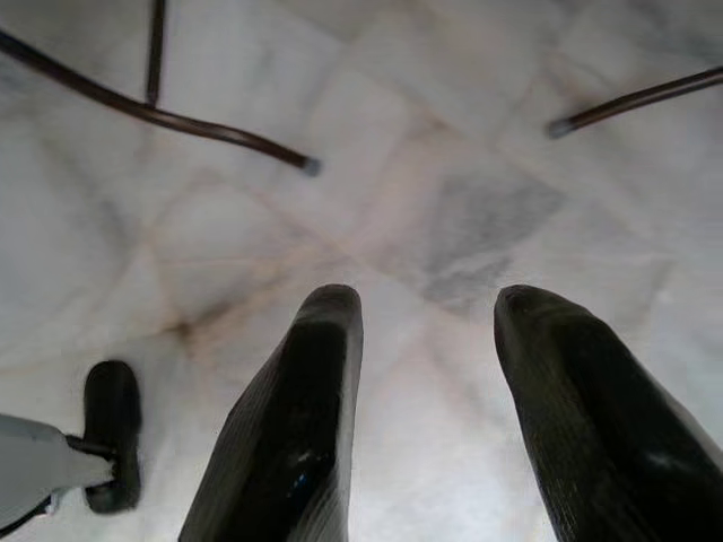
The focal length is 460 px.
**Give me the range from the camera to pixel (x=443, y=395). A rough figure will do.**
approximately 0.62 m

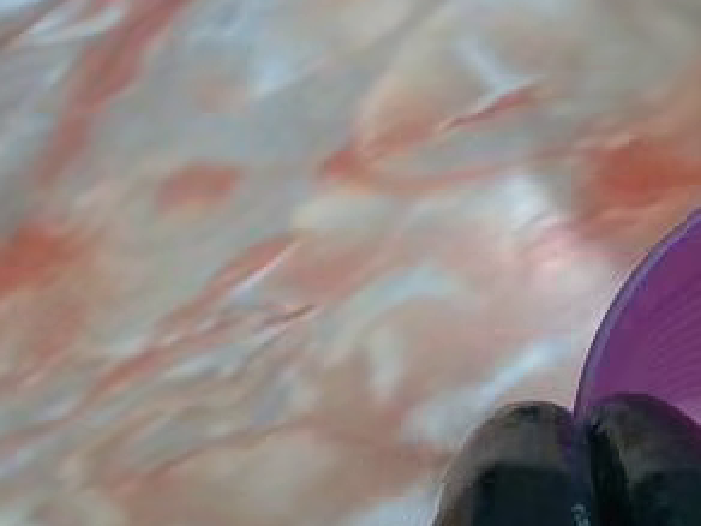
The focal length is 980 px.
**Give me the range from the camera to pixel (x=258, y=164). A rough figure will do.**
approximately 0.29 m

